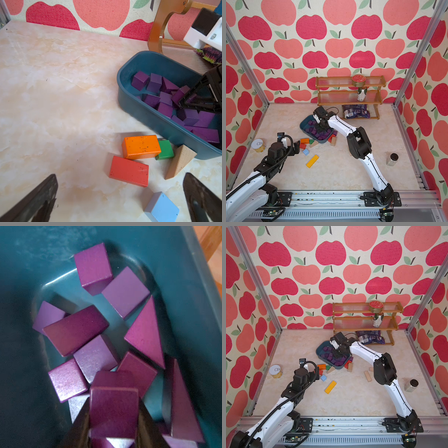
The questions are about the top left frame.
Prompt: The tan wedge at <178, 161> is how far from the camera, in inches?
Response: Its depth is about 7.7 inches.

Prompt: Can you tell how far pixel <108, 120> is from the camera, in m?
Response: That's 0.255 metres.

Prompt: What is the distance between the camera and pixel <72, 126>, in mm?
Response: 241 millimetres from the camera.

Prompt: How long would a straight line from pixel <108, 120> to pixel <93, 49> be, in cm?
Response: Straight line: 24.1 centimetres.

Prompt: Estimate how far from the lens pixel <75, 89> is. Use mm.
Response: Pixel <75, 89> sits about 291 millimetres away.

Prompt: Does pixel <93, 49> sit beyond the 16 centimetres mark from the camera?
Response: Yes

